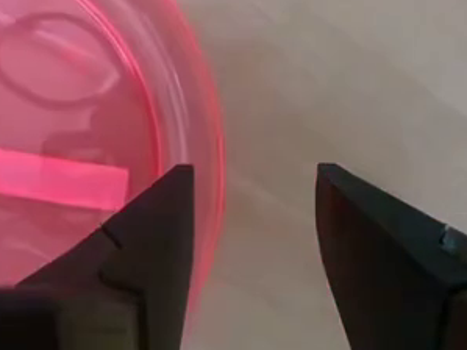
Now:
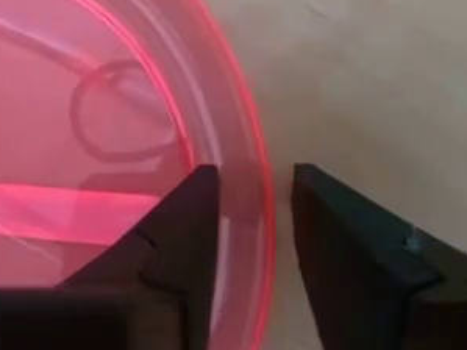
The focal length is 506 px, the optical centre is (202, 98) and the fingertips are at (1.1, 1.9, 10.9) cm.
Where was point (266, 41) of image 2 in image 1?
[216, 30]
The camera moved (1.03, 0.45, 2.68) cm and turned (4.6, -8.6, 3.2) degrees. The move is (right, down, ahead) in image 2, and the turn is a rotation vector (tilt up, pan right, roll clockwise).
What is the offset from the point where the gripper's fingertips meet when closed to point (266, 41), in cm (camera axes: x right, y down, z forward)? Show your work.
Match in image 1: (216, 30)
Lens distortion: small
Without the rotation = (216, 30) rotated by (-4.6, 8.6, -3.2) degrees = (290, 68)
Shift in y = 68 - 41 = 27 px
Pixels from centre = 68 - 98 = -30 px
Depth = (focal length * move down - pixels from centre * move ahead) / shift = (506 * 0.45 - (-30) * 2.68) / 27 = (227.7 - (-80.4)) / 27 = 308.1 / 27 = 11.4 cm
Right of the camera = (x - centre x) * depth / focal length = (266 - 202) * 11.4 / 506 = 1.4 cm
Down from the camera = (y - centre y) * depth / focal length = (41 - 98) * 11.4 / 506 = -1.3 cm
From the fingertips = (right, down, depth) - fingertips = (1.4, -1.3, 11.4) - (1.1, 1.9, 10.9) = (0.3, -3.2, 0.5) cm
Between the fingers? no
